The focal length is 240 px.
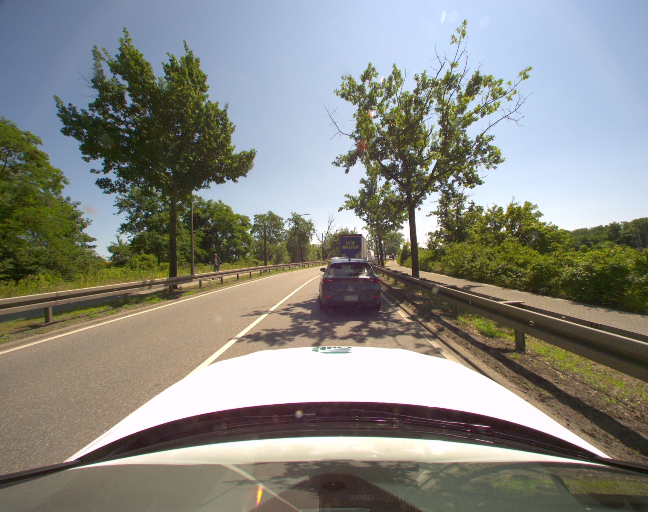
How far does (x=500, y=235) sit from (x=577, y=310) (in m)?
9.00

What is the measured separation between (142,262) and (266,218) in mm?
37972

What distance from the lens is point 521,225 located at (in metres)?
14.0

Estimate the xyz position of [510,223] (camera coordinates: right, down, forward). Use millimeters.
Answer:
(11509, -1914, 15303)

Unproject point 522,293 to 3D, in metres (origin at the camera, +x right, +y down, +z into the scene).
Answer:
(6.11, 1.20, 7.63)

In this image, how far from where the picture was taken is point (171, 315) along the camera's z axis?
642cm

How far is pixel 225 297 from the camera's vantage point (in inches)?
359

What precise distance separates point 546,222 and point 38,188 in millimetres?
31194

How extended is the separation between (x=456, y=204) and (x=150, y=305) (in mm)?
21288

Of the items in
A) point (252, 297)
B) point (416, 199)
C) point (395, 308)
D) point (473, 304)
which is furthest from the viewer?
point (416, 199)

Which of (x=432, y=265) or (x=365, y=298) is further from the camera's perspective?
(x=432, y=265)

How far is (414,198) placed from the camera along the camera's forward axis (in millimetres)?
10907

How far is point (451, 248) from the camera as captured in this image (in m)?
17.2

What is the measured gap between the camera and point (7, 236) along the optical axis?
51.5ft

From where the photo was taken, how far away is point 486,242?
45.0ft

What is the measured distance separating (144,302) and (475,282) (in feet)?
41.6

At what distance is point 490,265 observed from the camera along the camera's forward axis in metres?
10.2

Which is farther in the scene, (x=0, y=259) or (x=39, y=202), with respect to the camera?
(x=39, y=202)

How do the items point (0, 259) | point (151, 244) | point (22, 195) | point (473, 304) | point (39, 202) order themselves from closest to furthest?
1. point (473, 304)
2. point (0, 259)
3. point (22, 195)
4. point (39, 202)
5. point (151, 244)

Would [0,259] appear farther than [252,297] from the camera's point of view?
Yes

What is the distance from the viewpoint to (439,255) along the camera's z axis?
17.9m

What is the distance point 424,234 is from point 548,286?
1487 centimetres

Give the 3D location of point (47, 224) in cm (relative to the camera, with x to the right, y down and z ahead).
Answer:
(-1822, -190, 1571)
